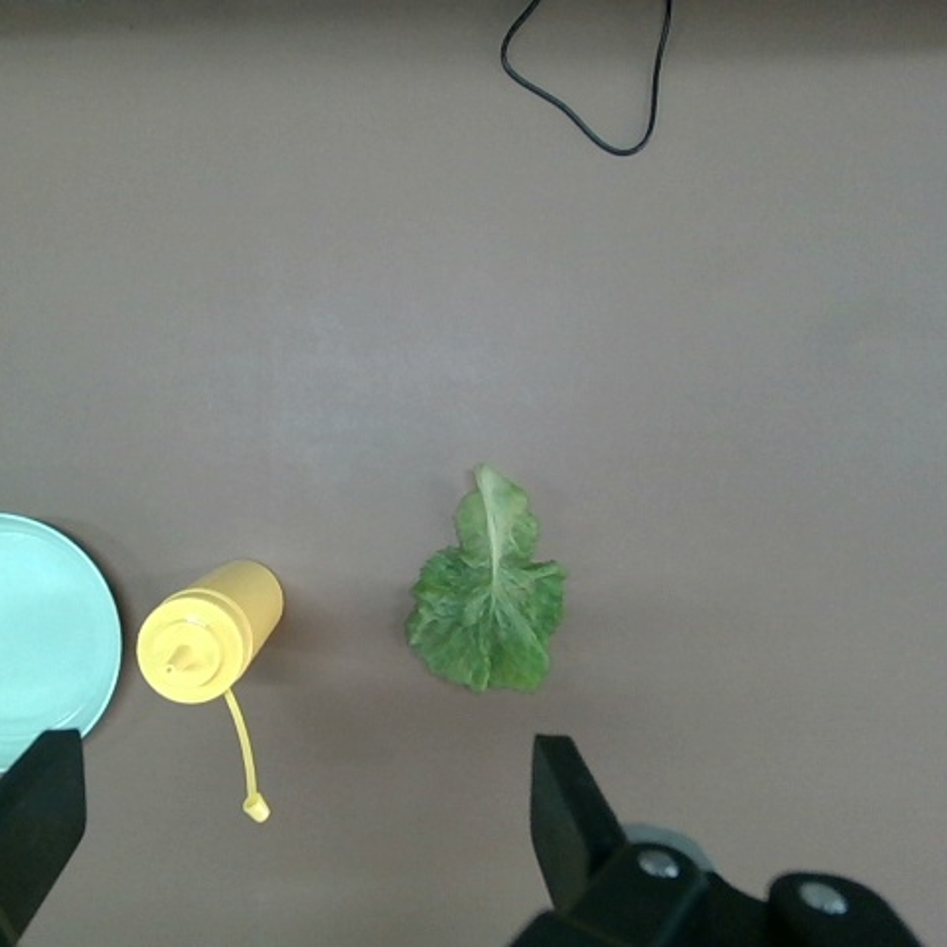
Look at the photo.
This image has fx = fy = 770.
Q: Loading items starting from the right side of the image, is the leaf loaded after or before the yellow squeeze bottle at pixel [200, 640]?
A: before
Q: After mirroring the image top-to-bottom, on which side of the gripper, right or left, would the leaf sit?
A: right
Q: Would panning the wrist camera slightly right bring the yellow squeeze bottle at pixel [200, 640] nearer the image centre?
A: no
